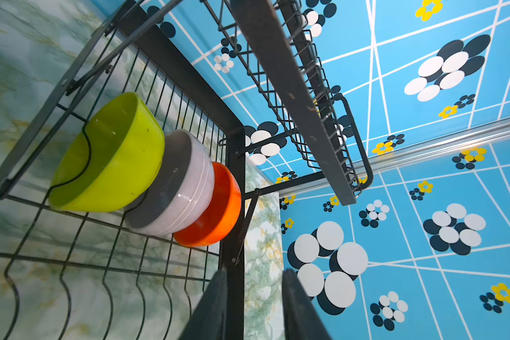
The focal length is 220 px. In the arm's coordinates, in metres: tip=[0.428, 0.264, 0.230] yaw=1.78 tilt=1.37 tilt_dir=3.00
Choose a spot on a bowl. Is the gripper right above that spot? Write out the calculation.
Bowl: pixel (127, 152)
Where the gripper would land: (27, 314)
Error right in the picture ≈ -0.030 m, ignoring height (the point only appears right of the landing spot because of the viewpoint)
Error up in the picture ≈ 0.090 m
Picture right, in the arm's axes = (cos(yaw), sin(yaw)) = (cos(1.78), sin(1.78)) = (-0.208, 0.978)
Picture up, in the arm's axes = (-sin(yaw), cos(yaw)) = (-0.978, -0.208)
Move = error right · picture right + error up · picture up = -0.030 · (-0.208, 0.978) + 0.090 · (-0.978, -0.208) = (-0.082, -0.048) m
New position = tip + move = (0.428, 0.264) + (-0.082, -0.048) = (0.346, 0.216) m
Length of the move = √((-0.082)² + (-0.048)²) = 0.095 m
Lined up (within 0.02 m)? 0.095 ≥ 0.02, so no
